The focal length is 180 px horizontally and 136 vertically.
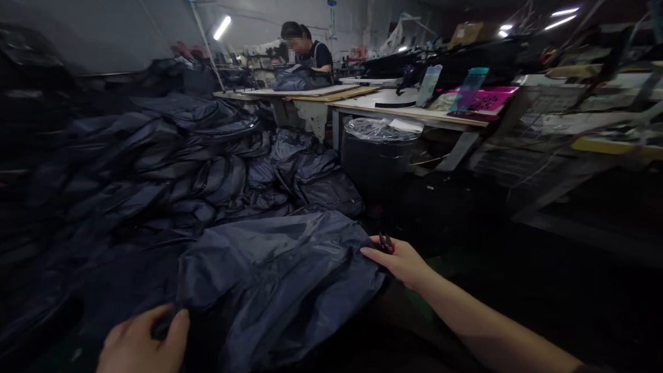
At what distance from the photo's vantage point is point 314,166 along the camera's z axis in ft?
3.738

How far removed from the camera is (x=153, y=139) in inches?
34.27

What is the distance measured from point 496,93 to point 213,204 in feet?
5.080

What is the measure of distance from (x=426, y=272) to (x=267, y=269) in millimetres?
249

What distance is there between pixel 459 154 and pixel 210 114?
1.375m

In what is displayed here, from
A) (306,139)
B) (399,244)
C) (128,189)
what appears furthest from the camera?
(306,139)

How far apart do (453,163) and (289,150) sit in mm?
954

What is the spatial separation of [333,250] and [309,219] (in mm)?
121

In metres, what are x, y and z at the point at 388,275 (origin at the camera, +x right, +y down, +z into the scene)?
(0.088, 0.184, 0.285)

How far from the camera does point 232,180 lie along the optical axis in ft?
3.467

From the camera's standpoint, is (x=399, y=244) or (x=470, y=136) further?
(x=470, y=136)

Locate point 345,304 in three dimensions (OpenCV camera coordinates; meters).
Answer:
(0.019, 0.219, 0.257)

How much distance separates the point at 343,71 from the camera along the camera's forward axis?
541.5cm

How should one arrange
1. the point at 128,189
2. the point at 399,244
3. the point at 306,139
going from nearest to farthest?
the point at 399,244, the point at 128,189, the point at 306,139

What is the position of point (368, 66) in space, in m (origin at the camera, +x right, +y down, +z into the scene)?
(0.393, -1.691, 1.845)

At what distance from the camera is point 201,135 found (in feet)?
3.294

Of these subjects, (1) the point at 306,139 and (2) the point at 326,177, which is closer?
(2) the point at 326,177

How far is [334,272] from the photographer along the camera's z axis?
0.299m

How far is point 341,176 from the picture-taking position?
1153 millimetres

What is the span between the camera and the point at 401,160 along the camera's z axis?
0.872 m

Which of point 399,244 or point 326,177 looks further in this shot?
point 326,177

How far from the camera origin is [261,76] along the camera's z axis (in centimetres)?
149.8

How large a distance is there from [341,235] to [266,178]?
88.9 centimetres
